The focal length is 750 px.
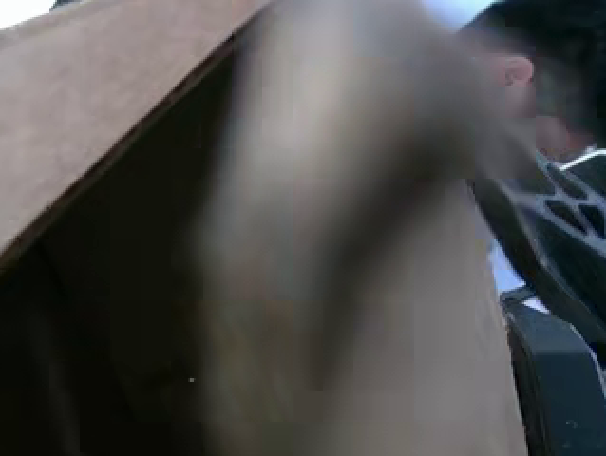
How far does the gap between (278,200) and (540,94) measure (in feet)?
2.830

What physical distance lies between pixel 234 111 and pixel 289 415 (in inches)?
0.96

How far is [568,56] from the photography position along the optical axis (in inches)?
33.51

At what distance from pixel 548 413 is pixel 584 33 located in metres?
0.872

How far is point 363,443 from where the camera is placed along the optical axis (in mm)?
60

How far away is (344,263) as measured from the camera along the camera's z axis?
0.063 m

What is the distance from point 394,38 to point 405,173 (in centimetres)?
1.1

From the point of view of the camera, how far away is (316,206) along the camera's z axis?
6.2cm

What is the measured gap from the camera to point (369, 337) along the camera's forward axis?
0.063m

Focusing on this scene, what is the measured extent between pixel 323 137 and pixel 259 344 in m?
0.017

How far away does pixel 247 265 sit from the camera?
61mm

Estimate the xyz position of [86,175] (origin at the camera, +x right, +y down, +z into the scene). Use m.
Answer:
(-0.013, -0.003, 0.049)

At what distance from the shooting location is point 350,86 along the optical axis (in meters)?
0.061

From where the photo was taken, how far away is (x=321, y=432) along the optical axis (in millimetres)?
60

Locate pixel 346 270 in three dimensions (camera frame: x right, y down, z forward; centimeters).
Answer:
(0.4, 0.4, 6.3)

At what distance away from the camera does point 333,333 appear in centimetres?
6.2

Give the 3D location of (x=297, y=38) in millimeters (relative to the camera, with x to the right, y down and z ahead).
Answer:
(0, -14, 58)
